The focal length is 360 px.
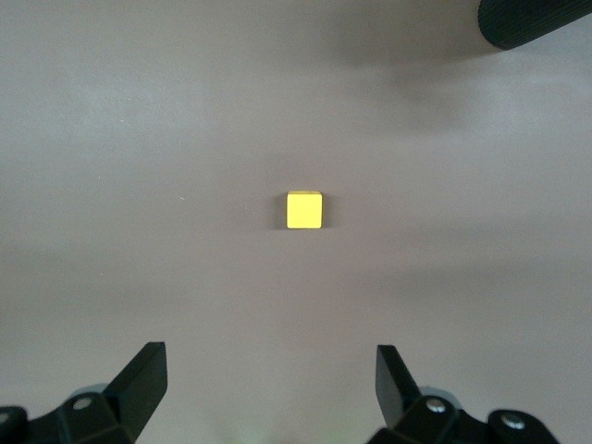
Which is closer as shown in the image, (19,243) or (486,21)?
(486,21)

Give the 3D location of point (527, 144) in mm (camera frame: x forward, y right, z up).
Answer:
(544, 351, 121)

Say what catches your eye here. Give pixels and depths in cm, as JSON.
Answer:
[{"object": "block", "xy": [304, 209], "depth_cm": 51.8}]

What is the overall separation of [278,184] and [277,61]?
17.9cm

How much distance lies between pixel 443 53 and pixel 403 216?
0.25 metres

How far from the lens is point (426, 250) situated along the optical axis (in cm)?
57.9

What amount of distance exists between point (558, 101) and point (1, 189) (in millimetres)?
865

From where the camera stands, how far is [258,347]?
0.62m

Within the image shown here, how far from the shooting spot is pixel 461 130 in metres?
0.54

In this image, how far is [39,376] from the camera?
627mm

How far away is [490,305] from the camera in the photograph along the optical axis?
600 millimetres

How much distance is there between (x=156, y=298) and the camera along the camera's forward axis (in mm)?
596

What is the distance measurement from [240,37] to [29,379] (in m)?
0.68

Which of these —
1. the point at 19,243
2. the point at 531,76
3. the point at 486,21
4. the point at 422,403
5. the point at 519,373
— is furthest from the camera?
the point at 519,373

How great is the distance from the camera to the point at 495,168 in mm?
551

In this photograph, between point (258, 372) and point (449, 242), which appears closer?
point (449, 242)

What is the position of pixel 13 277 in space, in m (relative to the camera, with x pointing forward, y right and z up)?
(0.588, -0.473, -0.089)

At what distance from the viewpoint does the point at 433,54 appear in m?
0.52
